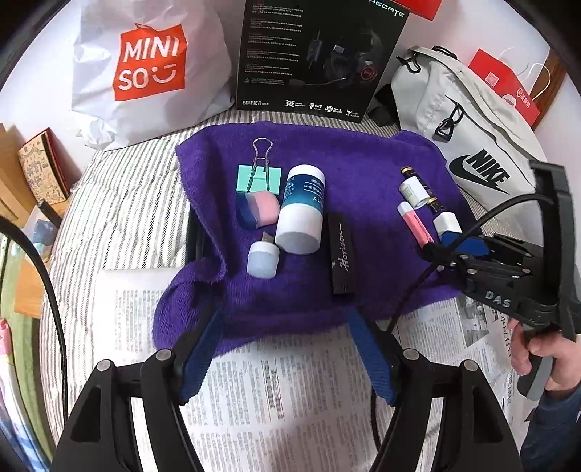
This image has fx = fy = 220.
Q1. Give me the depth of the pink-and-blue eraser at (256, 212). No need to be exact.
A1. It's 181 mm away.

Q2. Tell me the distance between the camera and the small white jar at (261, 259). No need to be exact.
A2. The camera is 161 mm from the small white jar at (261, 259).

Q3. Is the camera more than 100 mm away from the pink pen at (414, 224)? (yes/no)
A3. Yes

Q4. Work out how far the pink-and-blue eraser at (256, 212) is from the small white jar at (261, 259). No need to be exact.
A4. Looks like 43 mm.

Q5. closest to cam between the black Horizon bar at (340, 253) and pixel (178, 364)?
A5. The nearer one is pixel (178, 364).

Q6. I'd like the distance from the camera to the mint binder clip at (258, 177). No need to be exact.
A6. 204 mm from the camera.

